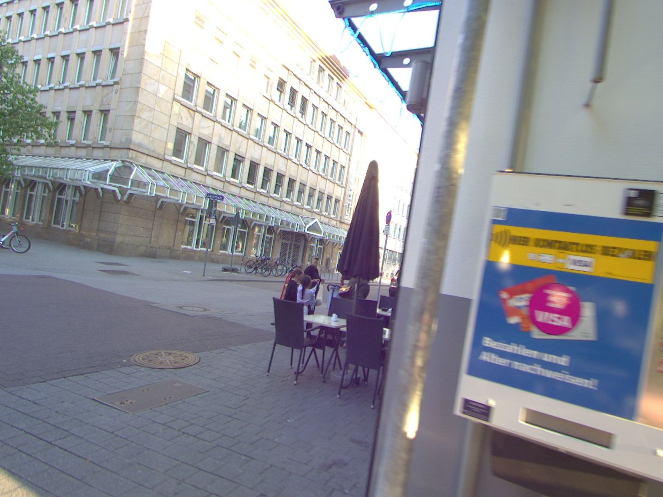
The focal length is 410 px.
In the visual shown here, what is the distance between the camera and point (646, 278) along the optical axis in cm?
143

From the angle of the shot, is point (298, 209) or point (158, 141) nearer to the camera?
point (158, 141)

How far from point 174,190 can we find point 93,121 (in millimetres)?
5653

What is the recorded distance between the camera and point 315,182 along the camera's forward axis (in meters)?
34.0

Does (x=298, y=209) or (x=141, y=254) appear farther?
(x=298, y=209)

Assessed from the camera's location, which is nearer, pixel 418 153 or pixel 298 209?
pixel 418 153

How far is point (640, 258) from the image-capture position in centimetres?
144

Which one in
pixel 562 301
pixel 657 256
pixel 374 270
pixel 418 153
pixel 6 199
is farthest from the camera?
pixel 6 199

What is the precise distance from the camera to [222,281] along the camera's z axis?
17.0 meters

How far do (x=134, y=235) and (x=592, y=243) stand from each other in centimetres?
2179

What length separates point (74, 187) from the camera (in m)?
22.2

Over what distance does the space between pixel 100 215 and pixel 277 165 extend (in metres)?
12.2

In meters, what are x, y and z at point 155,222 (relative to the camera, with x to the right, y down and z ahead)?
(-8.95, -1.26, 21.43)

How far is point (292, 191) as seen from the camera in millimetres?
31674

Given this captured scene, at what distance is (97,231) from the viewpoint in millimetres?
20542

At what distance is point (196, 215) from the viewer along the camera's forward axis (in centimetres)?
2407

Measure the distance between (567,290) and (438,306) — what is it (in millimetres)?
9734

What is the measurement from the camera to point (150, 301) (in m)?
9.68

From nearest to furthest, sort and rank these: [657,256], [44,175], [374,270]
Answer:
[657,256], [374,270], [44,175]

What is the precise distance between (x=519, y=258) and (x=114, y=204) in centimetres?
2163

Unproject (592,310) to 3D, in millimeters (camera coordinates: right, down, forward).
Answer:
(993, 227, 1493)

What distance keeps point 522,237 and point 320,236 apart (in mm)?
30788

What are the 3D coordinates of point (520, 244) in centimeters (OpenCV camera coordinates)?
(80, -1, 168)
